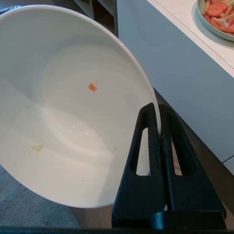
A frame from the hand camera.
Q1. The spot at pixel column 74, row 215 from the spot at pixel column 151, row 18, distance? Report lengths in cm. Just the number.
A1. 62.9

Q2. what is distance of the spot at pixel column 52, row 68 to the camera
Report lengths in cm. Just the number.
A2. 17.3

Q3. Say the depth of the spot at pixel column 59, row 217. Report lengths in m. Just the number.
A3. 0.674

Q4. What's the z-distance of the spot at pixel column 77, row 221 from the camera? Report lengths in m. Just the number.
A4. 0.666

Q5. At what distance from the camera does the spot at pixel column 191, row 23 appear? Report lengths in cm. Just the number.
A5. 48.4

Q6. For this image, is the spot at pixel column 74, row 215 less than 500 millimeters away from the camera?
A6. No.

